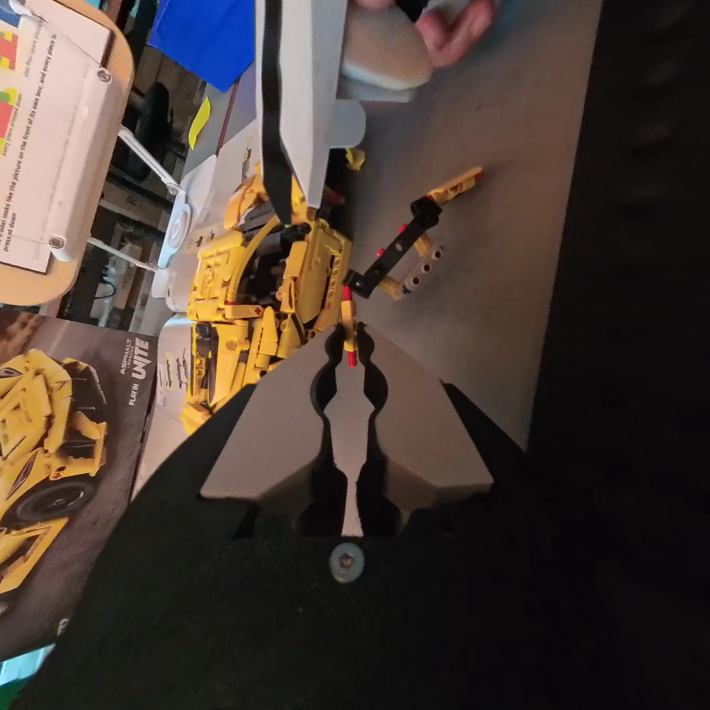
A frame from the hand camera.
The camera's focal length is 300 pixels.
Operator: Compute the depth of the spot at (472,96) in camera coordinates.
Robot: 175 mm
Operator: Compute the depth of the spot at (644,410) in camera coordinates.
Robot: 89 mm
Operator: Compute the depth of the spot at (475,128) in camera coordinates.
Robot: 169 mm
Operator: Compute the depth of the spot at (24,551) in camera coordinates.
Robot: 337 mm
